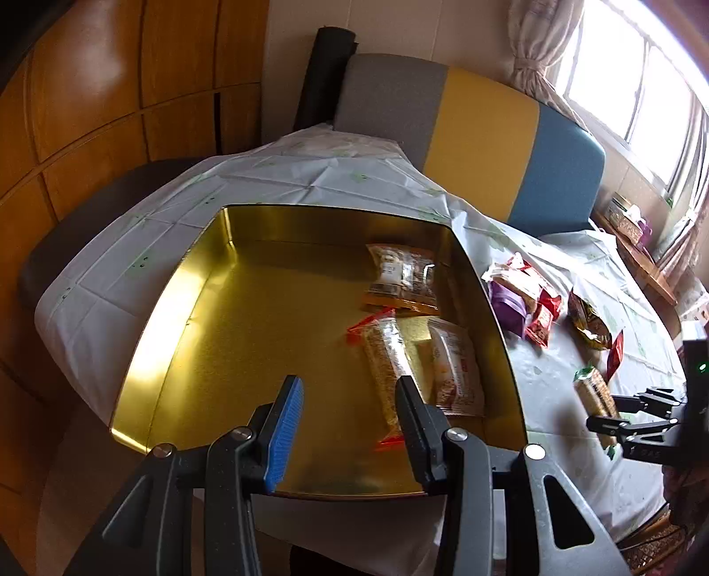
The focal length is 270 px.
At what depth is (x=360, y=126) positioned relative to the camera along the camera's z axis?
2.792 ft

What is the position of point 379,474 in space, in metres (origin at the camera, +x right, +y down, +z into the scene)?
(0.022, 0.117, 0.167)

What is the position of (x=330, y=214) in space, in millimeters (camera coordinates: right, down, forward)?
(-20, -108, 298)

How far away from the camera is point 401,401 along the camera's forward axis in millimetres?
102

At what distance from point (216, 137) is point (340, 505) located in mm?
1268

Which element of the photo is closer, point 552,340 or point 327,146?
point 552,340

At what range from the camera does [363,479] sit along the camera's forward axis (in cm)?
16.4

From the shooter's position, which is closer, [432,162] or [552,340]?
[552,340]

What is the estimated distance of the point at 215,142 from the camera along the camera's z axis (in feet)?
2.957

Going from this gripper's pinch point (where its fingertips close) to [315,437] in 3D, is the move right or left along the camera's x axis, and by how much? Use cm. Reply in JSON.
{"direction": "left", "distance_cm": 2.4}

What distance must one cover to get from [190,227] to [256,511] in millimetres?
361

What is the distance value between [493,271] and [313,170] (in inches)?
14.60

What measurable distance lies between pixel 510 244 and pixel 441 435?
42.9 centimetres

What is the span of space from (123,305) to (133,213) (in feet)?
0.818

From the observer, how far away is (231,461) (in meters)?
0.062

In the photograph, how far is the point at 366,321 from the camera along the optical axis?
23.4cm

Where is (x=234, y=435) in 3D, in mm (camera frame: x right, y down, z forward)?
(-35, 39, 73)

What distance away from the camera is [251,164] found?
0.496 m

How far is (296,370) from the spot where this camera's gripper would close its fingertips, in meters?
0.096

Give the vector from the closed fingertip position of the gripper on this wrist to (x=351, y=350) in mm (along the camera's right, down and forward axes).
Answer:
(3, 1, 103)

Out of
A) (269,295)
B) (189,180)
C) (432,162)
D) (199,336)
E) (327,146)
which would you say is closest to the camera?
(199,336)

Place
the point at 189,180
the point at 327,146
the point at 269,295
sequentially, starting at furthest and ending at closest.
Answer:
the point at 327,146
the point at 189,180
the point at 269,295

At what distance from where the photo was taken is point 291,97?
3.413 feet

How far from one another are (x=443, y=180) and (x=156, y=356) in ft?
3.315

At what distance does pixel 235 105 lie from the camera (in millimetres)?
895

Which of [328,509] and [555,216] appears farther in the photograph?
[555,216]

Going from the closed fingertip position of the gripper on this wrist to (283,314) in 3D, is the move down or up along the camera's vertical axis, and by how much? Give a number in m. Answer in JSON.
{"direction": "up", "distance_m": 0.030}
